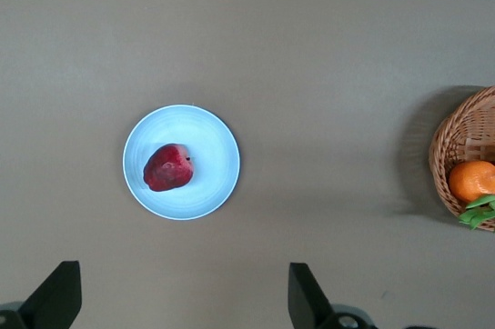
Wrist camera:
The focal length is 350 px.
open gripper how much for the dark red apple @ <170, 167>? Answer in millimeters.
approximately 79 mm
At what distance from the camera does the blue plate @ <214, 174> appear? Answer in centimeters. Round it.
approximately 62 cm
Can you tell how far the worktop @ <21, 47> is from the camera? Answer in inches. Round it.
approximately 24 in
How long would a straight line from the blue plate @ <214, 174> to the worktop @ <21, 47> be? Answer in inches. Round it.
approximately 16 in
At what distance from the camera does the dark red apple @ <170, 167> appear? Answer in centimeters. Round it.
approximately 56 cm
